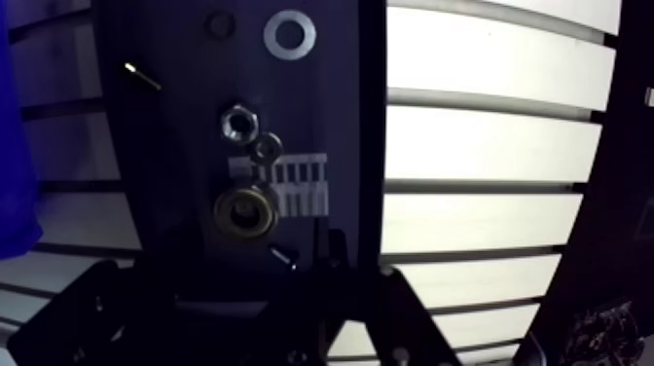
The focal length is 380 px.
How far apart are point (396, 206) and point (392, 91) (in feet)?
0.213

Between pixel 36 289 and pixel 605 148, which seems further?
pixel 605 148

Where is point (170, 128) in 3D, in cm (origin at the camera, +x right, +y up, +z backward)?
(-7.8, 3.3, -17.7)

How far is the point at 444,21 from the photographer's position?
16.2 centimetres

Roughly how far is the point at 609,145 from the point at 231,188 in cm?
159.7

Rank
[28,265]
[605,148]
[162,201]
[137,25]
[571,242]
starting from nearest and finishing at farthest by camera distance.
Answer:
1. [137,25]
2. [162,201]
3. [28,265]
4. [605,148]
5. [571,242]

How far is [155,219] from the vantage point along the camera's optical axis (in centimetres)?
19.8

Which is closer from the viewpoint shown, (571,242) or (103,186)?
(103,186)

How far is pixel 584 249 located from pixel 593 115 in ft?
5.427

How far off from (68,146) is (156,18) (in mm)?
97

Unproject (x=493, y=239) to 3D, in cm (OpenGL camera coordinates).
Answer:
(11.1, -3.0, -22.3)

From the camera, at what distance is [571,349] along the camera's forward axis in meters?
1.586

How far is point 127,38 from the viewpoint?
6.07 inches

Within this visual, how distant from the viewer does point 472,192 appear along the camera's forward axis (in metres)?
0.210

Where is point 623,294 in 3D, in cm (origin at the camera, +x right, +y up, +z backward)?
(177.1, -59.8, -161.2)

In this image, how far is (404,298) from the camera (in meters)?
0.111

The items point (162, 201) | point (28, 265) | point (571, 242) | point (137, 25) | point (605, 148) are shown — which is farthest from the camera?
point (571, 242)

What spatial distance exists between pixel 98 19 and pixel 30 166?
11.9cm

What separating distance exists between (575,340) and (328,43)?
2149 mm

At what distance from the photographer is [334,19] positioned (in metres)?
0.157

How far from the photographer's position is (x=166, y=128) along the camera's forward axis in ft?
0.580

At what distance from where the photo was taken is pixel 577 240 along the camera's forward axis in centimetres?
139.9

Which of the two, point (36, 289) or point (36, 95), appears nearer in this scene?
point (36, 95)
